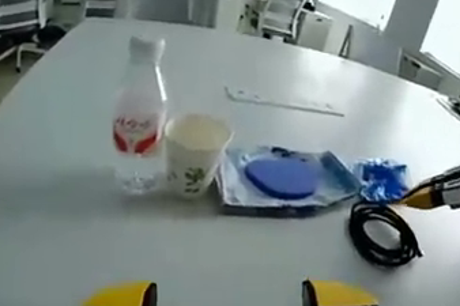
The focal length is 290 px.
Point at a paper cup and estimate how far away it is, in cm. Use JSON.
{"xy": [196, 139], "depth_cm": 30.5}
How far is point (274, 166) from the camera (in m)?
0.396
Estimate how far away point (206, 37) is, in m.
0.903
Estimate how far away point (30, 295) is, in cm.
18.5
